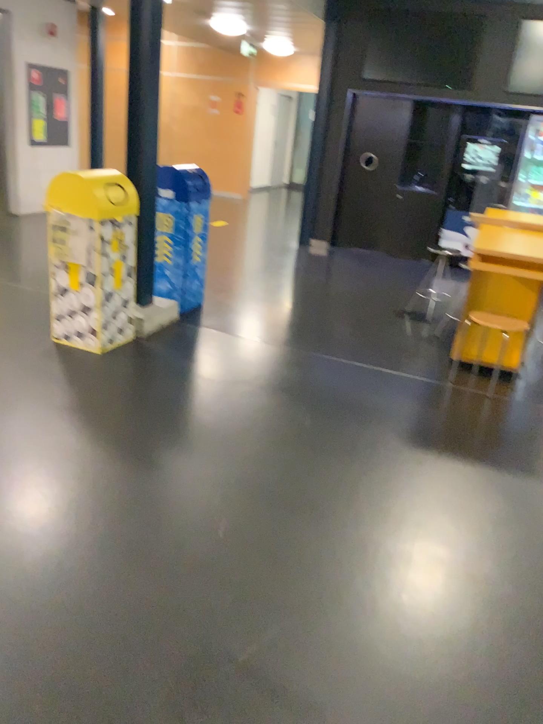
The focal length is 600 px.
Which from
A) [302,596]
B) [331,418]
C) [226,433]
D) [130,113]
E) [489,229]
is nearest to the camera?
[302,596]

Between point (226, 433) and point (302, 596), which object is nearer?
point (302, 596)

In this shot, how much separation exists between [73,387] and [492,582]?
2274mm

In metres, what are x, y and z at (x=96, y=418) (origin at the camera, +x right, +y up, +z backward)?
(-0.86, -0.32, -2.98)

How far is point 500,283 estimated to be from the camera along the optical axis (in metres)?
3.58

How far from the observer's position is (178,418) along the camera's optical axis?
10.0 ft

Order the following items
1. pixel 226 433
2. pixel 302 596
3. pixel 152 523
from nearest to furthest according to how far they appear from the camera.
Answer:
pixel 302 596, pixel 152 523, pixel 226 433

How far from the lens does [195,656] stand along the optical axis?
1728mm

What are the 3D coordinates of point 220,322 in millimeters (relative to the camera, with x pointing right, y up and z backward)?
(-375, 238, -4520)

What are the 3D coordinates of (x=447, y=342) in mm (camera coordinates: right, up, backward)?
(1371, 92, -4672)

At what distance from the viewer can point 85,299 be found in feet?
12.0

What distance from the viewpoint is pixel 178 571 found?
2.04 m

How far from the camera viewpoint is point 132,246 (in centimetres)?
388

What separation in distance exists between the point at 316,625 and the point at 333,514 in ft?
1.96

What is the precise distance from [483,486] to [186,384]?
167 cm

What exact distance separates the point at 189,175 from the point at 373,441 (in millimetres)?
2506

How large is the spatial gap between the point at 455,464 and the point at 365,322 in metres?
2.10

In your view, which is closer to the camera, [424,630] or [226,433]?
[424,630]

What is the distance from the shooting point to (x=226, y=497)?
2471 millimetres

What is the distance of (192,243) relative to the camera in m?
4.55

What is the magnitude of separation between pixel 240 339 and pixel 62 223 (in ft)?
4.57

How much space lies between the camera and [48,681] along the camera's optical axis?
1.60 meters

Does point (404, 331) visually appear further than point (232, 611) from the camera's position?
Yes
